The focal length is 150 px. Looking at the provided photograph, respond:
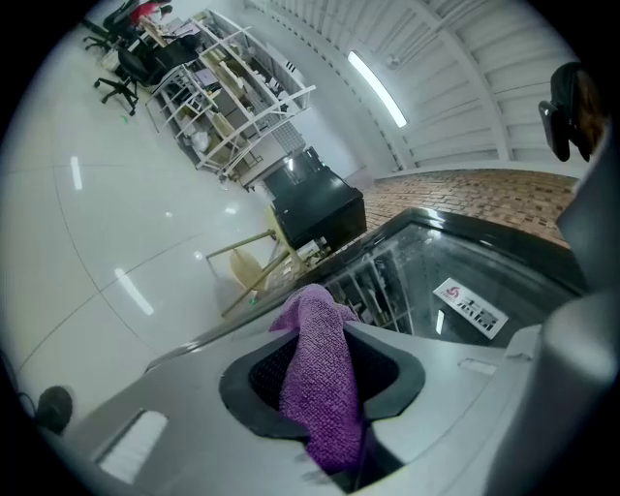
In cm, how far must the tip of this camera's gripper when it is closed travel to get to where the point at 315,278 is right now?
11.4

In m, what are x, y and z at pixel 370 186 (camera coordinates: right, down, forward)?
(1.012, -1.133, 2.442)

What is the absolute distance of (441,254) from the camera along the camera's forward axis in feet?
0.42

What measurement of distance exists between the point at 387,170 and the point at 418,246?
10.029 ft

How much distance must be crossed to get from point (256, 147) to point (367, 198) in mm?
2708

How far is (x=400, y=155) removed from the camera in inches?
79.90

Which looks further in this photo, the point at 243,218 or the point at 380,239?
the point at 243,218

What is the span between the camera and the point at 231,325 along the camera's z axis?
0.793ft

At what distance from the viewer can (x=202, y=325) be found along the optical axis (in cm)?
71.0

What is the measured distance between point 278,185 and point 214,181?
1.99 m

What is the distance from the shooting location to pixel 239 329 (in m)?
0.23

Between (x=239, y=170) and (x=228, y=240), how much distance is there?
223.0 centimetres

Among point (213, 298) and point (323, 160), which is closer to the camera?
point (213, 298)

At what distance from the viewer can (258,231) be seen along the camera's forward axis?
98.60 inches

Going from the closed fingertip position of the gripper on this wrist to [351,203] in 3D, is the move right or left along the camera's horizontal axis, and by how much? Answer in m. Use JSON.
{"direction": "right", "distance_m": 0.188}

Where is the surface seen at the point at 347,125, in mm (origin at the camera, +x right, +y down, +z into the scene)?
(602, -2291, 2201)

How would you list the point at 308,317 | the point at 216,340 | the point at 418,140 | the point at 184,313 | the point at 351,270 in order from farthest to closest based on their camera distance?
the point at 418,140, the point at 184,313, the point at 216,340, the point at 351,270, the point at 308,317

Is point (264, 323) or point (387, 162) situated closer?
point (264, 323)

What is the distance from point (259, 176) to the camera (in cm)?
323.6

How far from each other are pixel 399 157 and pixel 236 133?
2565 millimetres

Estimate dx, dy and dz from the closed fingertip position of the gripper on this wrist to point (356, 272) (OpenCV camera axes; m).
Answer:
(0.050, -0.020, 0.084)

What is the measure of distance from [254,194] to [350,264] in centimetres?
423.0

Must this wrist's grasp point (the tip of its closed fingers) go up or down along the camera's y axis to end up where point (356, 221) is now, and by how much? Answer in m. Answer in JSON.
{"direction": "up", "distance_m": 0.226}

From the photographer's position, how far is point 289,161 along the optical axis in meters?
3.35

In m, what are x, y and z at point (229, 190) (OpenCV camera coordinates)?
(-1.552, -1.060, 2.322)

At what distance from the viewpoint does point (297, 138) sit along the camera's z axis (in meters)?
2.91

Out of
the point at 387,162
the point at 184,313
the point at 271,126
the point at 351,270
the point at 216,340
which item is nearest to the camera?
the point at 351,270
